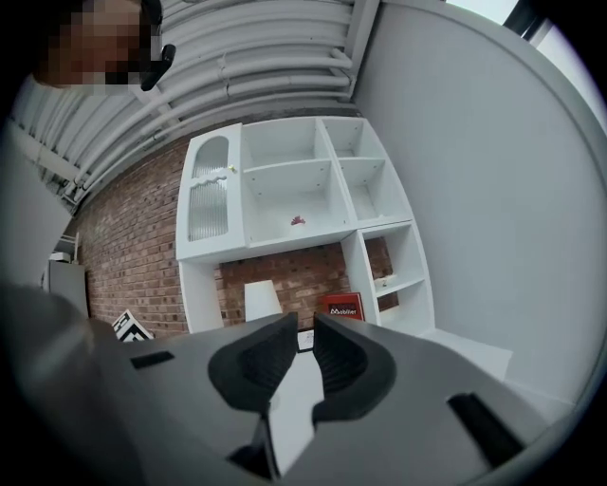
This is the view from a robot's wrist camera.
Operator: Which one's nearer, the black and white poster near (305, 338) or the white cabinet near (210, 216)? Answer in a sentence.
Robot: It's the white cabinet.
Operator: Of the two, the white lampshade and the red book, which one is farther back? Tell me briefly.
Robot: Farther: the red book
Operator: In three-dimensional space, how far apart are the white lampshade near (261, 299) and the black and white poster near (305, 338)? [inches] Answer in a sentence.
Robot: I get 12.9 inches.
